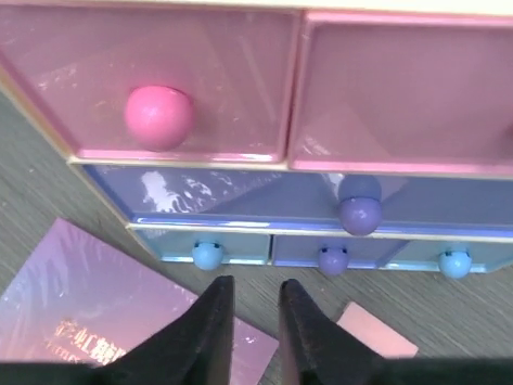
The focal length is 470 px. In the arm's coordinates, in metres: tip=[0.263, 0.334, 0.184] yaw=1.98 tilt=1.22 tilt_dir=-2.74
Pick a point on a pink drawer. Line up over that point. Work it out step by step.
Pink drawer: at (155, 84)
Spot straight below the gripper: (255, 343)
Error right in the image ≈ -0.026 m
Error up in the image ≈ 0.046 m
Image right, in the arm's axes = (cos(yaw), sin(yaw)) = (cos(1.98), sin(1.98)) = (-0.398, 0.917)
Image up, in the arm's axes = (-sin(yaw), cos(yaw)) = (-0.917, -0.398)
Move = error right × image right + error up × image up = -0.026 × (-0.398, 0.917) + 0.046 × (-0.917, -0.398) = (-0.032, -0.042) m
Target = tip + move = (0.263, 0.334) + (-0.032, -0.042) = (0.231, 0.292) m
Distance to move = √((-0.032)² + (-0.042)²) = 0.053 m
Lined up already (within 0.02 m)? 0.053 ≥ 0.02, so no
